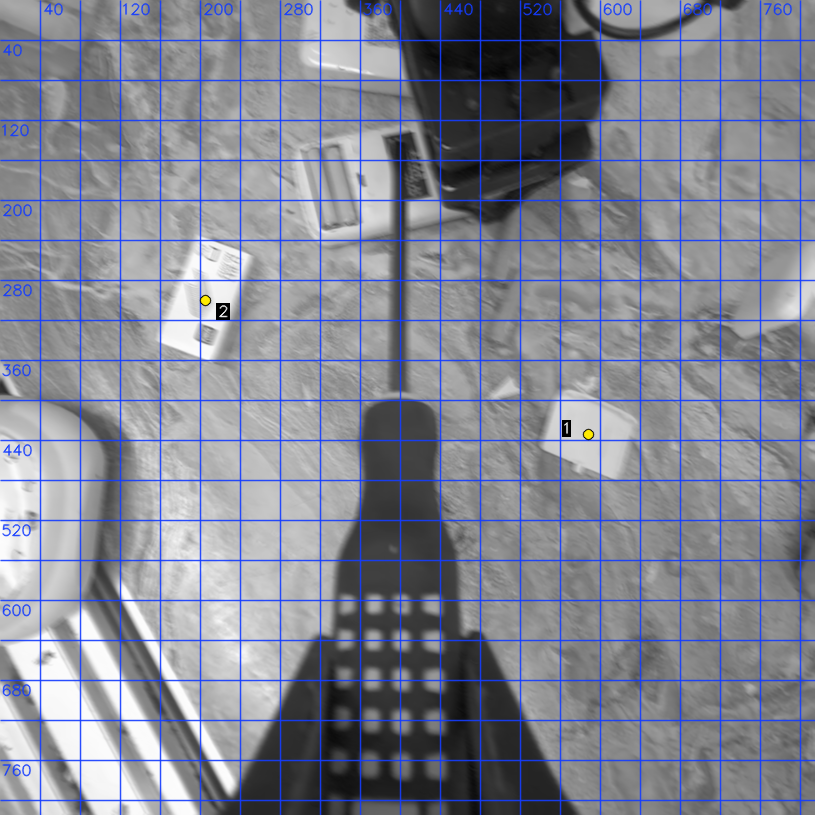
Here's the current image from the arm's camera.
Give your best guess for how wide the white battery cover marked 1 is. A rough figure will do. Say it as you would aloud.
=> Five centimetres.
